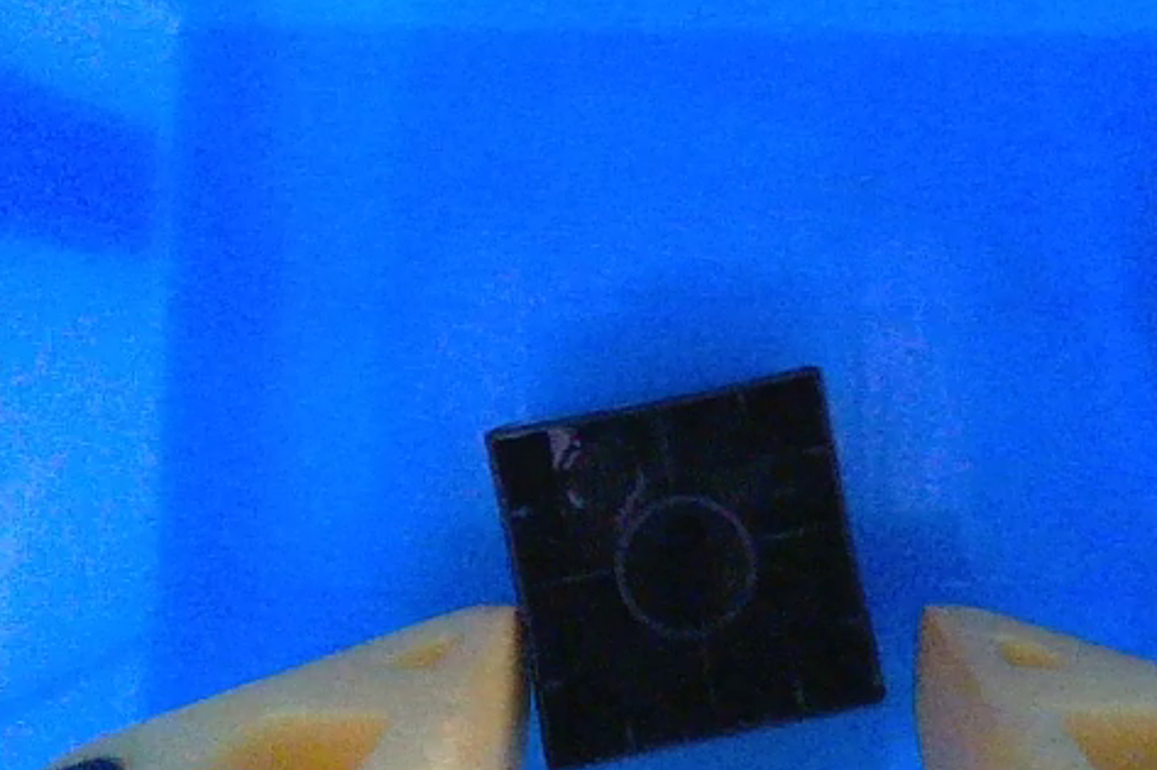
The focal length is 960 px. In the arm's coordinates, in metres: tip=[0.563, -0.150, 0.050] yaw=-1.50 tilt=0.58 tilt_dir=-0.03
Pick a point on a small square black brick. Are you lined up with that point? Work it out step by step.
Small square black brick: pixel (686, 565)
Where the gripper would land: (720, 659)
Offset right in the picture ≈ -0.003 m
Offset up in the picture ≈ 0.009 m
Picture right, in the arm's axes = (cos(yaw), sin(yaw)) = (cos(-1.50), sin(-1.50)) = (0.071, -0.997)
Picture up, in the arm's axes = (-sin(yaw), cos(yaw)) = (0.997, 0.071)
Move = offset right · picture right + offset up · picture up = -0.003 · (0.071, -0.997) + 0.009 · (0.997, 0.071) = (0.009, 0.004) m
New position = tip + move = (0.563, -0.150) + (0.009, 0.004) = (0.572, -0.146) m
Distance to move = √(0.009² + 0.004²) = 0.010 m
Lined up (within 0.02 m)? 0.010 < 0.02, so yes
